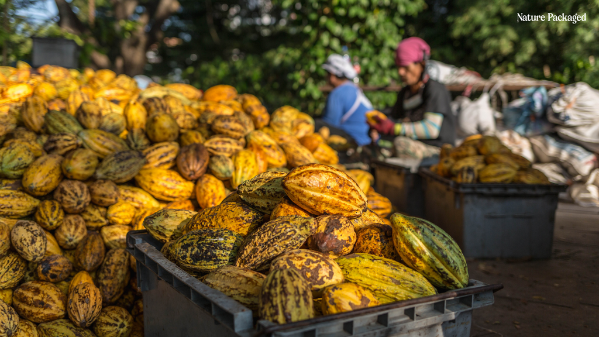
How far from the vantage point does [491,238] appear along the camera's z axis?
3.63 metres

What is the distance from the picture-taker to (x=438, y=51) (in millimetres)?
10016

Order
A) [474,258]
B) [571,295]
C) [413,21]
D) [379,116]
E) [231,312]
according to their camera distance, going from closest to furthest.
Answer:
1. [231,312]
2. [571,295]
3. [474,258]
4. [379,116]
5. [413,21]

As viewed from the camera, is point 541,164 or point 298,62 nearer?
point 541,164

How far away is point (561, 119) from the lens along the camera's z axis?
6203 millimetres

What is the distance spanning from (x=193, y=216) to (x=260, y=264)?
0.74 m

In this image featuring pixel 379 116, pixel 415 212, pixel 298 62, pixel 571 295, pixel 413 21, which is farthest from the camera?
pixel 413 21

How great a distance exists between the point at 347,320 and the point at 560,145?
21.6 feet

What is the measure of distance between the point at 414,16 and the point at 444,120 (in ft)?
16.5

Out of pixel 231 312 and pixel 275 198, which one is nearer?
pixel 231 312

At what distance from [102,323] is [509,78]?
8246mm

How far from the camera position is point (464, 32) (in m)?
9.12

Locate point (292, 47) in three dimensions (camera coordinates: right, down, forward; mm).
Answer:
(-184, -3055, 9484)

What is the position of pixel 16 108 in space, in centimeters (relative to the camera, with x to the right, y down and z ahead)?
(-250, -53, 333)

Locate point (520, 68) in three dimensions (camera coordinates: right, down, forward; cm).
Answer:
(534, -240, 909)

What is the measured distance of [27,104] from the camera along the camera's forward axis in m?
3.24

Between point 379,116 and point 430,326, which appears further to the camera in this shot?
point 379,116

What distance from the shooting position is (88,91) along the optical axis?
3.80 metres

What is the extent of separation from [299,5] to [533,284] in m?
7.64

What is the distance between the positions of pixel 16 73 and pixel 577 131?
311 inches

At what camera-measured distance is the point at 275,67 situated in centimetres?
954

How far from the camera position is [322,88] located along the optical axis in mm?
8508

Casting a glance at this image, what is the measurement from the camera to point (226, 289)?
147 centimetres
